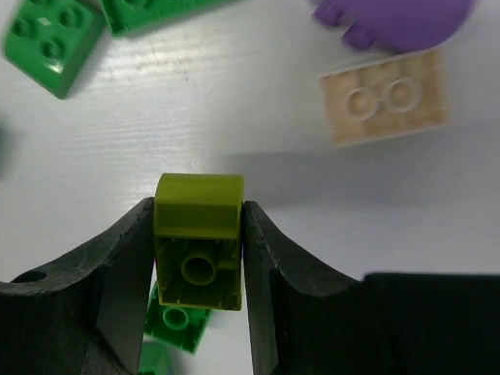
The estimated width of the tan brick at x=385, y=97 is 0.032 m.
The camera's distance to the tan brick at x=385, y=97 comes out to 0.160 m.
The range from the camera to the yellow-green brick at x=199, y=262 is 0.143 m.
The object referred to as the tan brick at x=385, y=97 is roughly 0.050 m long.
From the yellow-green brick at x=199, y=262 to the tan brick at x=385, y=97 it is 0.103 m.
